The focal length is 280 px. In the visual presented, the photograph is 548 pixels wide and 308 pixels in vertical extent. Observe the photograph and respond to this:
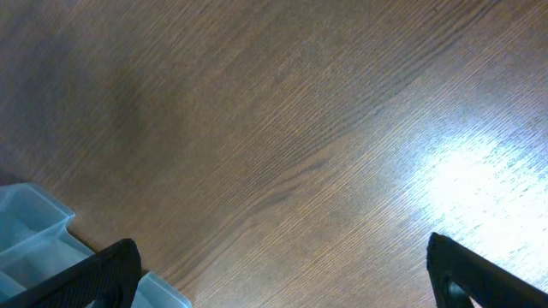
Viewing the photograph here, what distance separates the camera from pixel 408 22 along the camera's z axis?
0.252 m

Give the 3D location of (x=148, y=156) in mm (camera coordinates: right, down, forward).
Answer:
(-128, 3, 289)

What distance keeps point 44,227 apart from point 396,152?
38.2 cm

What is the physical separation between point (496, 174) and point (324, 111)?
0.177m

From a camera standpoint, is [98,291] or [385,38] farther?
[385,38]

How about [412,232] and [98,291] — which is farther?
[412,232]

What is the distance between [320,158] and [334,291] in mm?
145

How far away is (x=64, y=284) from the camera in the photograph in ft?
0.212

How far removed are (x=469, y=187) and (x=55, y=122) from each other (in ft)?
1.405

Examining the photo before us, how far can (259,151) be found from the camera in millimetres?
280

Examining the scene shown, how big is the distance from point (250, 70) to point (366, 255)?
222 millimetres

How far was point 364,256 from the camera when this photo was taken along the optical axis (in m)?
0.288

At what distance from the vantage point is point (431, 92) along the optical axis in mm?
260

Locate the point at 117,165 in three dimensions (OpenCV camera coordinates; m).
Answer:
(-0.163, 0.013, 0.292)

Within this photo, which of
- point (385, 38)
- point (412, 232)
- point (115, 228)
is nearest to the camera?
point (385, 38)

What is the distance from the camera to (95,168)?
0.967ft

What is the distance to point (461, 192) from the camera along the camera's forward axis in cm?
27.1

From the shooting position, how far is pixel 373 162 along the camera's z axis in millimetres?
273

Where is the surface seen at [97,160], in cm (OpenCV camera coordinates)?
(-18.5, 0.8, 29.3)

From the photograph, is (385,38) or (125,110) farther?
(125,110)

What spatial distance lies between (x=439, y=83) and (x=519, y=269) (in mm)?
206

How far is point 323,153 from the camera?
0.903 ft

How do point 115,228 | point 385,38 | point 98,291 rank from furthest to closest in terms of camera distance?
1. point 115,228
2. point 385,38
3. point 98,291
